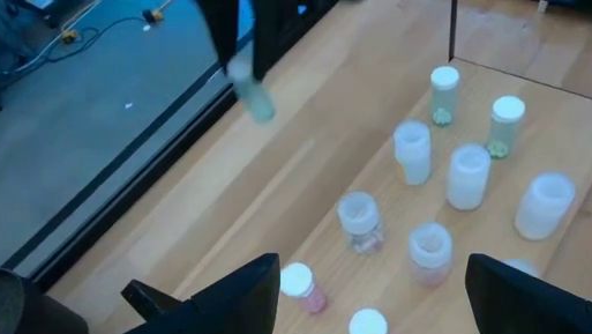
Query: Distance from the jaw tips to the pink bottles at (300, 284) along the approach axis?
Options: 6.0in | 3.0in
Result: 6.0in
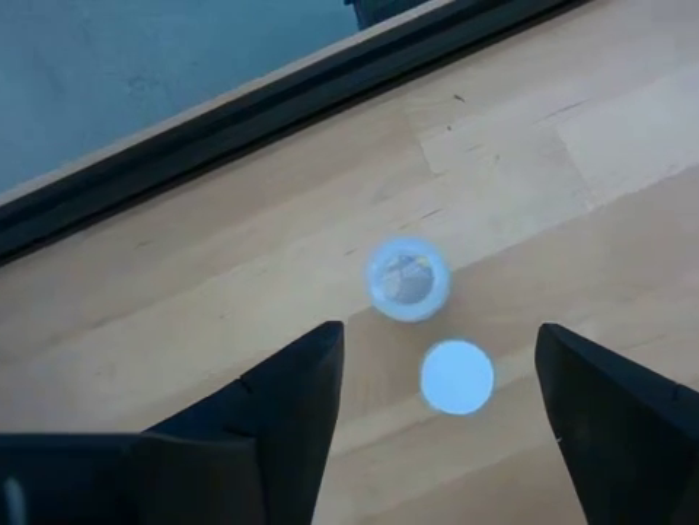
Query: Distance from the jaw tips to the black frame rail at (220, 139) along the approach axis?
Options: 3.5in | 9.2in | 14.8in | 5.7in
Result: 5.7in
